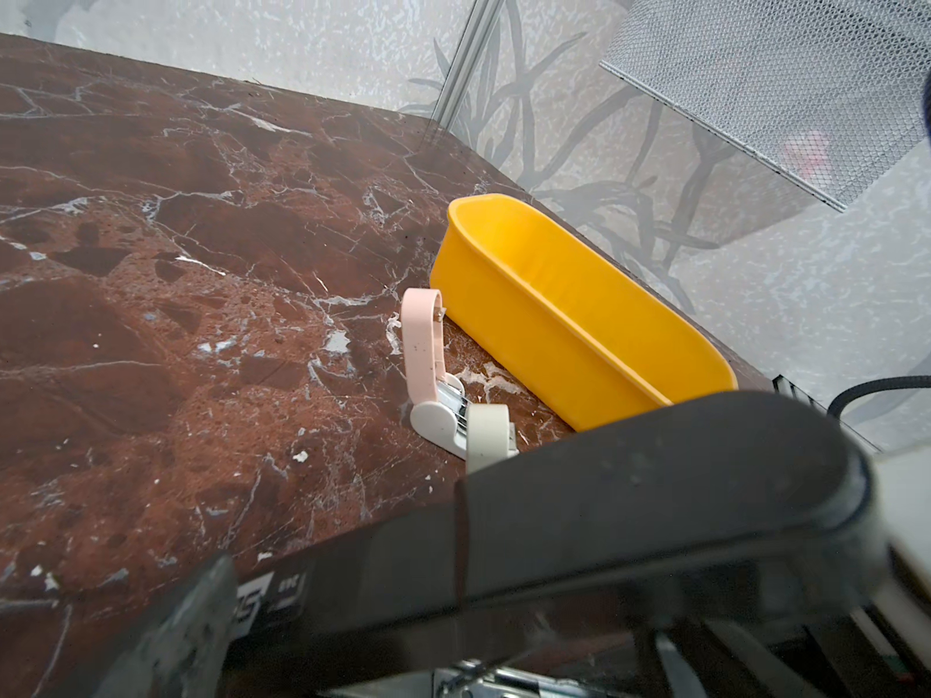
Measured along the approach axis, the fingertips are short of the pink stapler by 0.06 m.
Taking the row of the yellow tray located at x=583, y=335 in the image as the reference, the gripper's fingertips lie below it.
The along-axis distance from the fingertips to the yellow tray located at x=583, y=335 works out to 0.15 m.
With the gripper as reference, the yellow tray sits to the right.
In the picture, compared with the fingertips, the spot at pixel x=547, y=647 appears lower.
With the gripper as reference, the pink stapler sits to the right.
